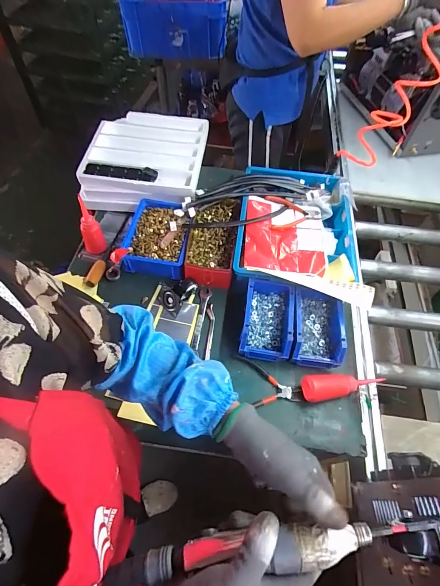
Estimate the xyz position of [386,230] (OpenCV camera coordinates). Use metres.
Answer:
(0.509, -0.190, 0.969)

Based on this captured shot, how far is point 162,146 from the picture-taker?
35.71 inches

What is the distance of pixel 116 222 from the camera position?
88.4cm

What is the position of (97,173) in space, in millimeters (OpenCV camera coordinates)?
(-314, -307, 813)

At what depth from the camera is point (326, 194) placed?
876 mm

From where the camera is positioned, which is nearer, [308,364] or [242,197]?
[308,364]

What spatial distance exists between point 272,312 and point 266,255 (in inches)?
5.37

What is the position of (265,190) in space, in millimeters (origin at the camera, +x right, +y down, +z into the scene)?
(121, -274, 845)

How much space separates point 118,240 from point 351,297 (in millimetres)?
586

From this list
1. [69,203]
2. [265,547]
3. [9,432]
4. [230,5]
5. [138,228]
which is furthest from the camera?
[69,203]

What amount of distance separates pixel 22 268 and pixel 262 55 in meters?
1.109

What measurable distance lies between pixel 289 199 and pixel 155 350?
0.617m

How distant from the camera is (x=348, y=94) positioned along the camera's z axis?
1329 millimetres

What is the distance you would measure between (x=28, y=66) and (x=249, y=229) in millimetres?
2077

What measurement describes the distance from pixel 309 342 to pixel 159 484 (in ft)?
2.954

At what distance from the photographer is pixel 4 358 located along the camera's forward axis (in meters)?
0.220

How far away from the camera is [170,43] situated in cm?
134.3

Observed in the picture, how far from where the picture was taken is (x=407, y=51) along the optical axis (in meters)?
0.977

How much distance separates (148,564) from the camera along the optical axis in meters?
0.307

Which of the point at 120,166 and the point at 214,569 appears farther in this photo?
the point at 120,166

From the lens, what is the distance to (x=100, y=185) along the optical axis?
82.9 cm

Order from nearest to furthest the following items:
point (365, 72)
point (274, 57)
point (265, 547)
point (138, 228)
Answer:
point (265, 547), point (138, 228), point (274, 57), point (365, 72)

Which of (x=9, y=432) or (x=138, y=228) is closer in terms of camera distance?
(x=9, y=432)
